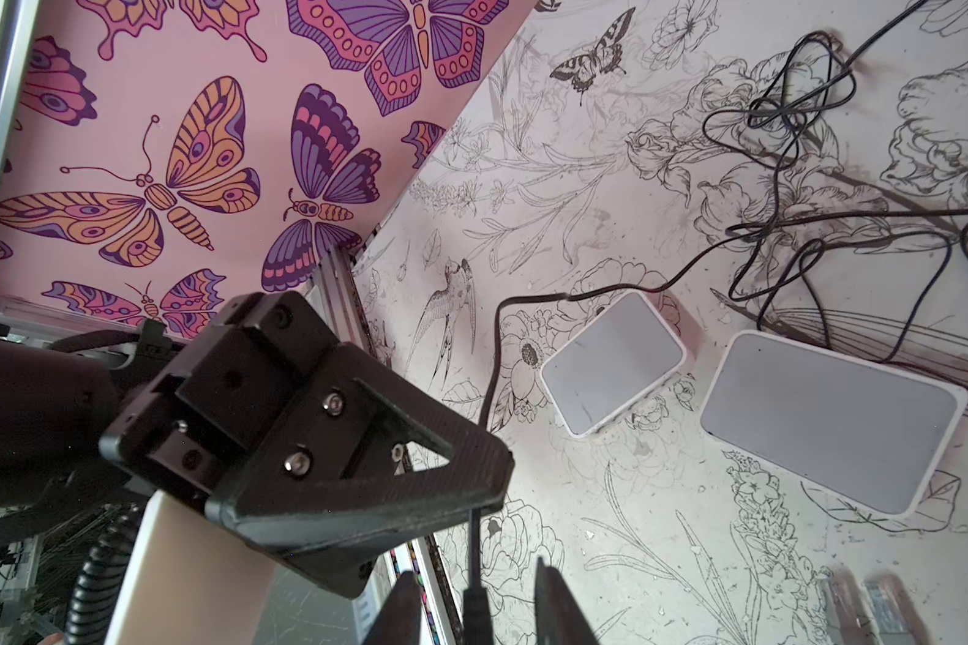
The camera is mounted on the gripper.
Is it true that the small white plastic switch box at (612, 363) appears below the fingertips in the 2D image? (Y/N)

N.

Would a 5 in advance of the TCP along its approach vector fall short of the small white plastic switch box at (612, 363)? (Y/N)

Y

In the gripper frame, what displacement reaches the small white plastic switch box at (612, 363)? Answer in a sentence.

Go 4.3 in to the right, 2.3 in down and 8.6 in forward.

